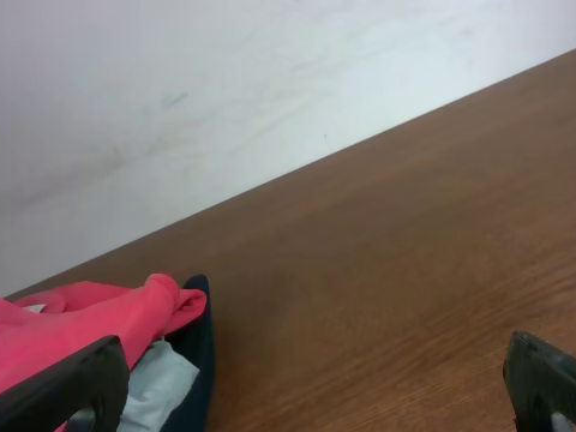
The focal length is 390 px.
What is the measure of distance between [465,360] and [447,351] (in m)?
0.014

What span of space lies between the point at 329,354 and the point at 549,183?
0.278 meters

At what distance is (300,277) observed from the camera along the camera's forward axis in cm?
39.7

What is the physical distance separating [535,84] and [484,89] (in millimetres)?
78

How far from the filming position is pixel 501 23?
577 mm

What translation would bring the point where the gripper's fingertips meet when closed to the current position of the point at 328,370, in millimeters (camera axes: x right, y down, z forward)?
(24, 83, 199)

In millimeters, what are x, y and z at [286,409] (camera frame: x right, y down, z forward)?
(-1, 139, 280)

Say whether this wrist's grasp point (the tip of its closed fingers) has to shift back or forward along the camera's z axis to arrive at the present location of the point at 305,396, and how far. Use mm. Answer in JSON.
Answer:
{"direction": "forward", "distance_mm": 187}

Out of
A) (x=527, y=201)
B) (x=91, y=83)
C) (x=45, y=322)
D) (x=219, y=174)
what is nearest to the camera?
(x=45, y=322)

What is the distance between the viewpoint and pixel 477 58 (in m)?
0.596

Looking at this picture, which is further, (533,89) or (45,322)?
(533,89)

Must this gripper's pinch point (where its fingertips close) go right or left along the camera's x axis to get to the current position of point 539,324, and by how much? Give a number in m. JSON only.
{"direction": "right", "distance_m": 0.167}

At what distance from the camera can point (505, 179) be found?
0.401m

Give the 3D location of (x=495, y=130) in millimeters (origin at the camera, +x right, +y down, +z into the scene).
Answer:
(276, -114, 497)

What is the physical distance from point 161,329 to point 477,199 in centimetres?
32.1

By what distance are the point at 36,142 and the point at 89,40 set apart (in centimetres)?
16.2

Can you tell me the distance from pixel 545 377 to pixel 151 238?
1.992ft

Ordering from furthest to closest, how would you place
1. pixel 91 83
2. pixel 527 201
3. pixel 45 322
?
pixel 91 83 → pixel 527 201 → pixel 45 322

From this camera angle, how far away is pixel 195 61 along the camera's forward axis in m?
0.547

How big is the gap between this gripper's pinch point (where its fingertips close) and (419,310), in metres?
0.236

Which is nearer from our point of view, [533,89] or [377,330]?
[377,330]

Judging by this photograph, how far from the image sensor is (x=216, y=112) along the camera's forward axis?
580mm

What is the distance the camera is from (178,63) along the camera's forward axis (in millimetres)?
545

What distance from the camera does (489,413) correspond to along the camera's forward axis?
0.223 metres

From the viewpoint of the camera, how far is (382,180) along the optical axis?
49.9 cm

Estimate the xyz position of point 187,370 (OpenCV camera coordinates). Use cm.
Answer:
(-6.2, 9.7, 24.9)

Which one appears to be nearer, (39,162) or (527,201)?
(527,201)
